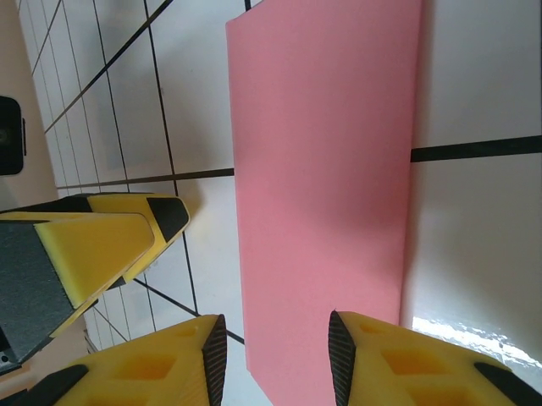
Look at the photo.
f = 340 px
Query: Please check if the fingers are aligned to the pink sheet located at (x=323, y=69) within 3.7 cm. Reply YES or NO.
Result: NO
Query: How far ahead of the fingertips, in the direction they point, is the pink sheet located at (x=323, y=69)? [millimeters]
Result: Around 60 mm
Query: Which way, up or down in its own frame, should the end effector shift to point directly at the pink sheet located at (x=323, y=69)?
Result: Up
